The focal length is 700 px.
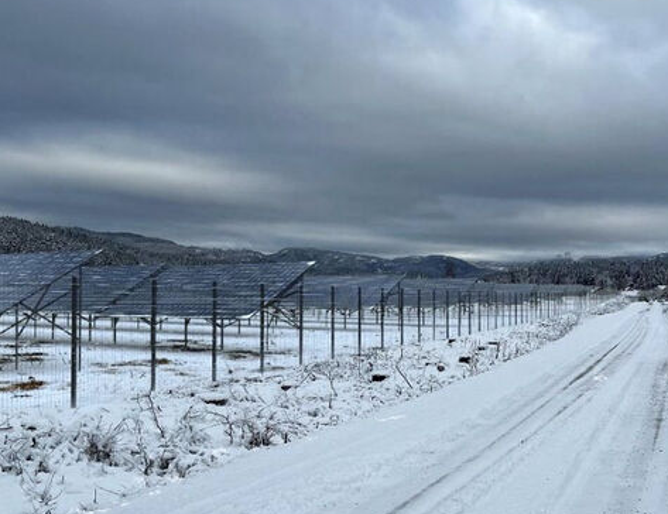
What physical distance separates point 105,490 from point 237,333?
30.1 m

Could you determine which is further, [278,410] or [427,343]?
[427,343]

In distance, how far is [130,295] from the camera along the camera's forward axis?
28135mm

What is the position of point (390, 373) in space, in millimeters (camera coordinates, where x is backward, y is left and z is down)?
(-17594, -1414, 2938)

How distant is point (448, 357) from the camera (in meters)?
22.6

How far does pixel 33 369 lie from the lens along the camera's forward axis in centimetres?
1959

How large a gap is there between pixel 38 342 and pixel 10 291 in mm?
9112

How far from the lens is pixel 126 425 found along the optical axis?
32.6 ft

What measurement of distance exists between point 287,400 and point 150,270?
2093cm

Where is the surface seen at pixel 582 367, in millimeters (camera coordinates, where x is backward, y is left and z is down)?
(-20238, -7081, 3173)

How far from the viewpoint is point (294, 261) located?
28532 millimetres

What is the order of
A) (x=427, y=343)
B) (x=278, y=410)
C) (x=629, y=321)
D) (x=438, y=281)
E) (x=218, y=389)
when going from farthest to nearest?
(x=438, y=281) > (x=629, y=321) > (x=427, y=343) > (x=218, y=389) > (x=278, y=410)

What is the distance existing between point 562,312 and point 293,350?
186 feet

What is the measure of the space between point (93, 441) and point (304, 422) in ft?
12.5

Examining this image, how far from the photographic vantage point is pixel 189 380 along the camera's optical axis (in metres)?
17.1

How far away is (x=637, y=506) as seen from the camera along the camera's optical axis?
22.8ft

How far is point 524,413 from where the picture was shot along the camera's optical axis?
12.4 meters

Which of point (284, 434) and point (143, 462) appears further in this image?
point (284, 434)

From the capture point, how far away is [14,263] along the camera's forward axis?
25328 millimetres

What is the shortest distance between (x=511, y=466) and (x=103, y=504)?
4.73 m

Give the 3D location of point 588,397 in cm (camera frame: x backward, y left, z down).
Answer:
(-1443, -517, 287)

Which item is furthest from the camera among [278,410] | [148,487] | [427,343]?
[427,343]
